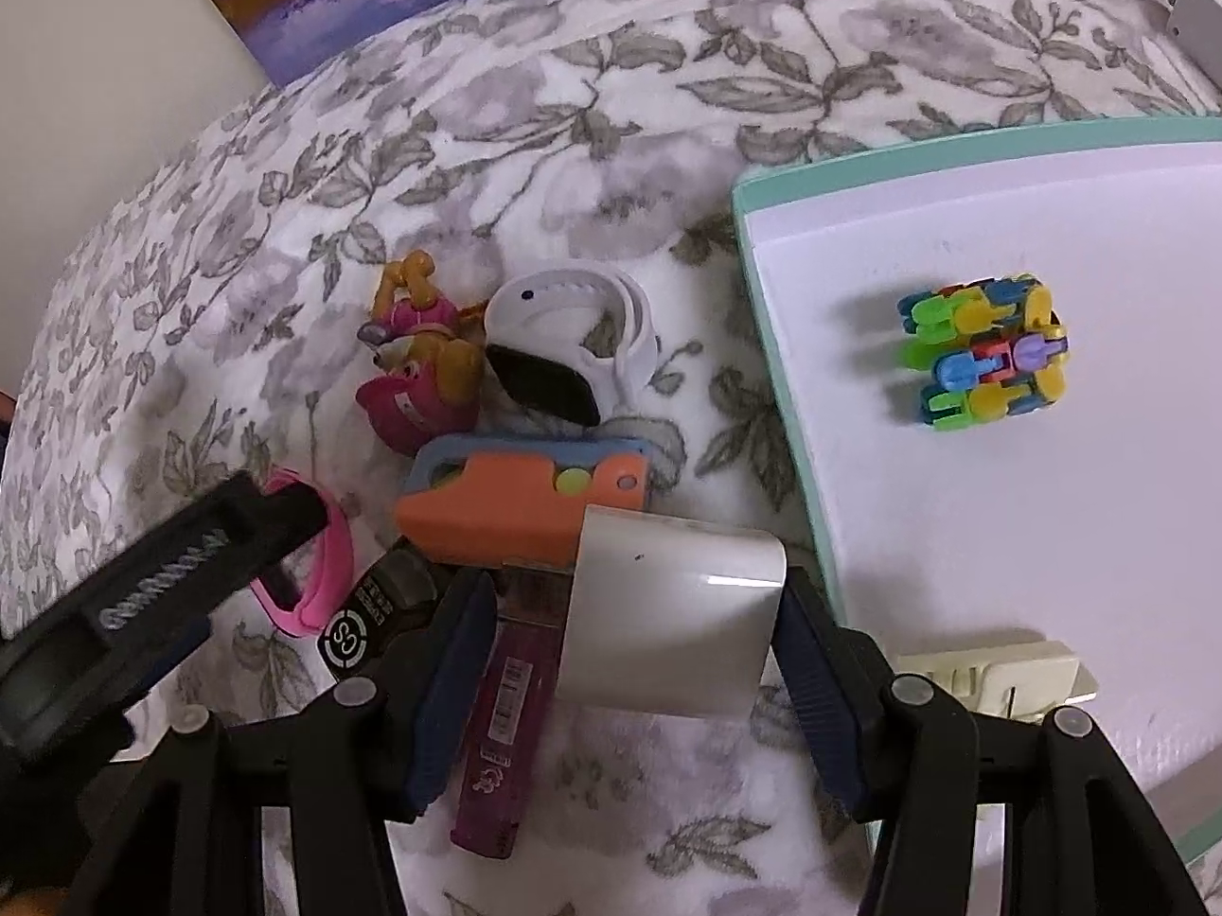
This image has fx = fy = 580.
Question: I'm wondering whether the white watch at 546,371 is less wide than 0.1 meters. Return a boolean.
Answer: True

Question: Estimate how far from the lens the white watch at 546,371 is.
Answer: Its depth is about 6.5 inches.

